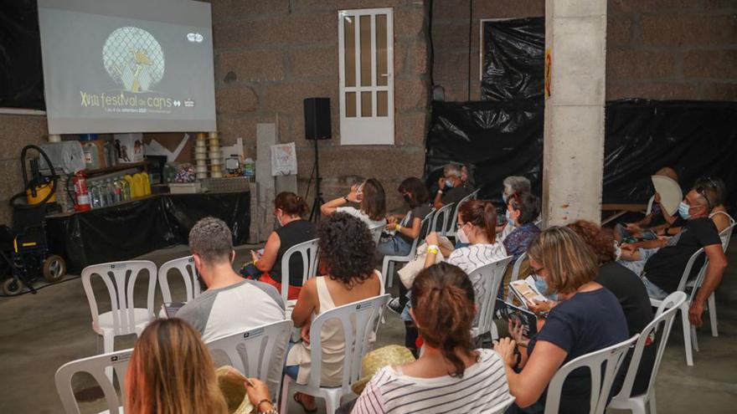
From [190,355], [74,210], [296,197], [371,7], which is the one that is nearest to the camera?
[190,355]

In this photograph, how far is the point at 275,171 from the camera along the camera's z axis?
771cm

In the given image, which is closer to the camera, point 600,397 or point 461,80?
point 600,397

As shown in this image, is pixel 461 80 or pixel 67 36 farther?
pixel 461 80

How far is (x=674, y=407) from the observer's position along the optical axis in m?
3.28

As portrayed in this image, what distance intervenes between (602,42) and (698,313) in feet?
6.26

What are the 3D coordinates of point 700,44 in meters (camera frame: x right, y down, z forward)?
(3.94, -1.93, 7.62)

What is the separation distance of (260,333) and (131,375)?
779 mm

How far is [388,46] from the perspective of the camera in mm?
7438

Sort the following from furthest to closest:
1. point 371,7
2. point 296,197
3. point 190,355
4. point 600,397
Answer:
point 371,7
point 296,197
point 600,397
point 190,355

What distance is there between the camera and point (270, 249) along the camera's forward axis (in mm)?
3877

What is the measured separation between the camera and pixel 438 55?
8.32m

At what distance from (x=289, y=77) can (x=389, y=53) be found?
129cm

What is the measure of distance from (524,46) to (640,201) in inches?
90.7

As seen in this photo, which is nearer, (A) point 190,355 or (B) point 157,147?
(A) point 190,355

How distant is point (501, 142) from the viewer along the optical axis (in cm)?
754

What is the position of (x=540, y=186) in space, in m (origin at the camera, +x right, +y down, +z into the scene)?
(2.03, -0.25, 7.57)

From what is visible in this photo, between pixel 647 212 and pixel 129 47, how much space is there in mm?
5683

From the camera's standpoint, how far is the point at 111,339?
11.5ft

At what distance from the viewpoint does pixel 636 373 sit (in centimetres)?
245

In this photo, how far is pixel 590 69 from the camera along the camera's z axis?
4.46 m

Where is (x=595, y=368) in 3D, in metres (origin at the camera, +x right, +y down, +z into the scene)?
(0.74, 0.53, 2.11)

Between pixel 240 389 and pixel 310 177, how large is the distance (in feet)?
19.8
